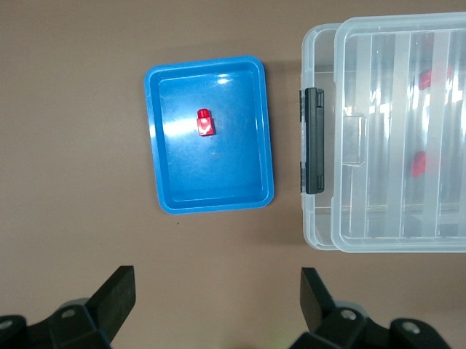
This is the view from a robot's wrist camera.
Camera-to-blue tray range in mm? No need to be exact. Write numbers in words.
Six hundred fifty-nine millimetres.
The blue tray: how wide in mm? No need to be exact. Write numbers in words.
Two hundred sixty-three millimetres.
